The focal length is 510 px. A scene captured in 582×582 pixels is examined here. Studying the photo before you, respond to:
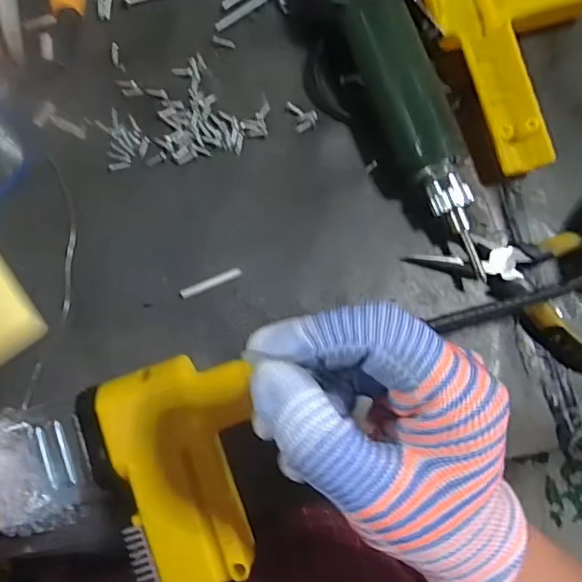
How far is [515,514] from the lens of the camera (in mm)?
198

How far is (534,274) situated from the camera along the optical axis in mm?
346

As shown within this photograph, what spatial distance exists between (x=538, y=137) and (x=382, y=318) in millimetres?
247

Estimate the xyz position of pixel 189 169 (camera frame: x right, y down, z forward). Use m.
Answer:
(-0.069, -0.081, 0.340)

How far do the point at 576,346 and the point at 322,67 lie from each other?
0.244m

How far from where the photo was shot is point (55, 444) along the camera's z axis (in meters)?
0.265

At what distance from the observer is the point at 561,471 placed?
1.087 m

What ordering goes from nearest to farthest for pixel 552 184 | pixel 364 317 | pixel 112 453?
pixel 364 317, pixel 112 453, pixel 552 184

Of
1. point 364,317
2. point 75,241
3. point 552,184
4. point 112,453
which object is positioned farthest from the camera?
point 552,184

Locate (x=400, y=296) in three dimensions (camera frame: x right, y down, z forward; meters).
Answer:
(0.068, 0.004, 0.332)

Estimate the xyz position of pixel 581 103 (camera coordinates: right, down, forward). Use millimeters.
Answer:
(198, -128, 375)

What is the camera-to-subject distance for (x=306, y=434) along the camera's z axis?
15.9cm

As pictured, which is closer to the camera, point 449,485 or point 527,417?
point 449,485

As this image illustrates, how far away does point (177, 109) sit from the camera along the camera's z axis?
1.128 ft

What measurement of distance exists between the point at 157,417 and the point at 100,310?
93 millimetres

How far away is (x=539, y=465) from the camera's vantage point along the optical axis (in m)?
1.085

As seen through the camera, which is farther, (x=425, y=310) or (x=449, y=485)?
(x=425, y=310)

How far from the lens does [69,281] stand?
311mm

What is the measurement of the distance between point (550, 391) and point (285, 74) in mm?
271

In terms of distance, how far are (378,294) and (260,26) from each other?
0.683 ft

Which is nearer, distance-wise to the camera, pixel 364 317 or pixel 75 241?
pixel 364 317

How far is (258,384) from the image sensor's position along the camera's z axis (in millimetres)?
168

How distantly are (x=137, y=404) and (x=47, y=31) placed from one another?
274 mm
